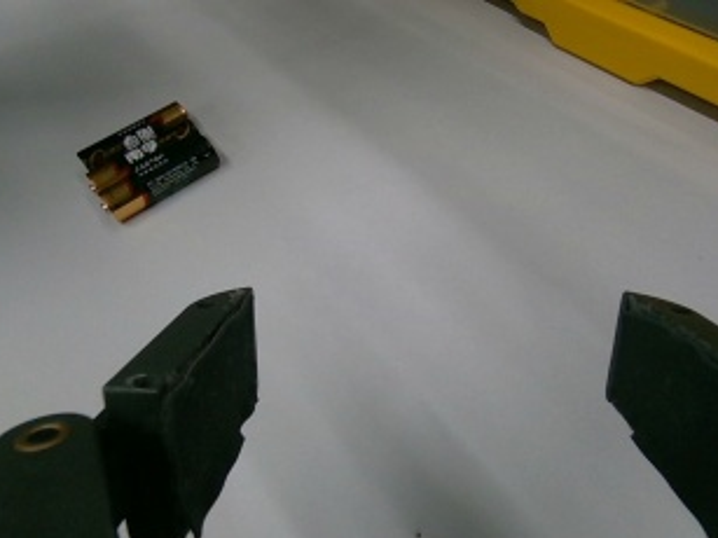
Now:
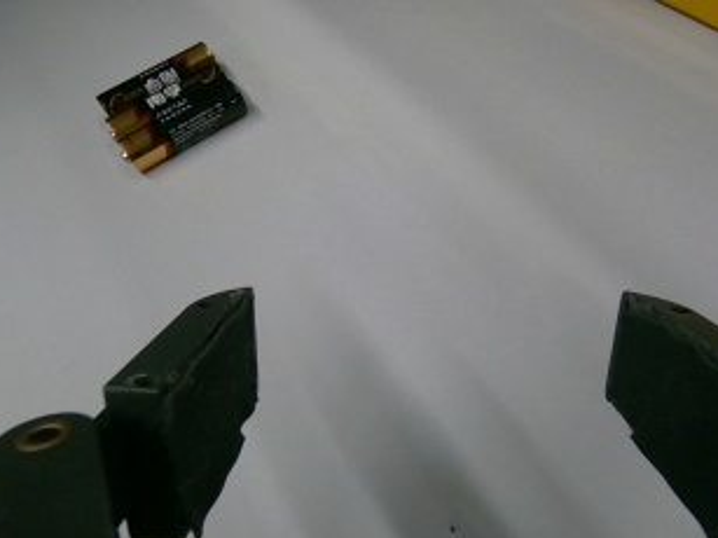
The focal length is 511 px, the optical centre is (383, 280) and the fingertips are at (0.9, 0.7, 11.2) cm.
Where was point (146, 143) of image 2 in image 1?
[125, 195]
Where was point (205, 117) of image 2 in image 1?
[180, 170]
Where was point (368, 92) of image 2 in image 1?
[332, 144]
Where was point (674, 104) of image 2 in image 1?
[600, 148]
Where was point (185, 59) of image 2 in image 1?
[161, 117]
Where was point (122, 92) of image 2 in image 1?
[102, 148]
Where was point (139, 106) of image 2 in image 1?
[118, 161]
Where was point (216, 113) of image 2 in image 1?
[191, 166]
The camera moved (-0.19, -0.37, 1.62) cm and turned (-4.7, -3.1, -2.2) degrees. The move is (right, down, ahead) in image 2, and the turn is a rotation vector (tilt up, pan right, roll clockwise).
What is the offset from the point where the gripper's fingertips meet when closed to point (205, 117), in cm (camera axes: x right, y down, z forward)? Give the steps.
Match in image 1: (180, 170)
Lens distortion: small
With the camera's turn undone = (180, 170) rotated by (4.7, 3.1, 2.2) degrees = (213, 121)
Shift in x = 213 - 205 = 8 px, too small to triangulate
Estimated depth: about 19.9 cm
Right of the camera = (x - centre x) * depth / focal length = (205 - 383) * 19.9 / 511 = -6.9 cm
Down from the camera = (y - centre y) * depth / focal length = (117 - 280) * 19.9 / 511 = -6.3 cm
Offset = (right, down, depth) - fingertips = (-6.9, -6.3, 19.9) - (0.9, 0.7, 11.2) = (-7.8, -7.0, 8.7) cm
Between the fingers? no
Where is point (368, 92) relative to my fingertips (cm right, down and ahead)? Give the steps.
Match in image 1: (332, 144)
Lens distortion: small
With the camera's turn undone = (332, 144) rotated by (4.7, 3.1, 2.2) degrees = (365, 97)
Shift in y = 97 - 92 = 5 px, too small to triangulate
Estimated depth: about 20.2 cm
Right of the camera = (x - centre x) * depth / focal length = (368 - 383) * 20.2 / 511 = -0.6 cm
Down from the camera = (y - centre y) * depth / focal length = (92 - 280) * 20.2 / 511 = -7.4 cm
Offset = (right, down, depth) - fingertips = (-0.6, -7.4, 20.2) - (0.9, 0.7, 11.2) = (-1.5, -8.1, 9.0) cm
Between the fingers? no
